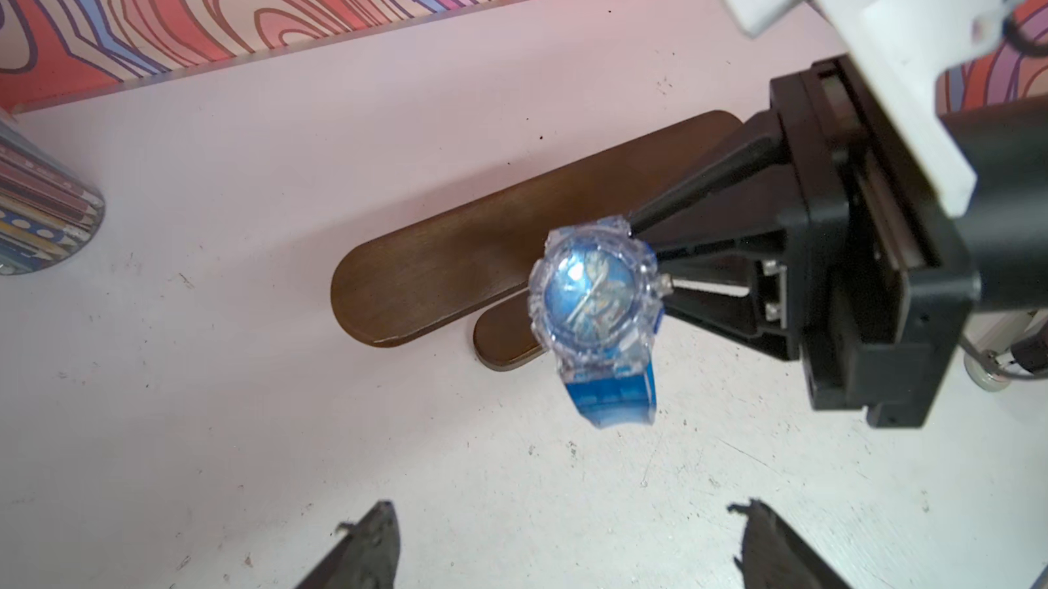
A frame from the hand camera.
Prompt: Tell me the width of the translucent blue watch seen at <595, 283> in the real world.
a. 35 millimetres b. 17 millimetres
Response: a.

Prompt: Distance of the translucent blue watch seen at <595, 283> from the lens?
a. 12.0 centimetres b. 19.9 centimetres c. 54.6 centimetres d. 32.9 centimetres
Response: a.

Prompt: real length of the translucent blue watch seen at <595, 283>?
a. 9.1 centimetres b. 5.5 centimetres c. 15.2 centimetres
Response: b.

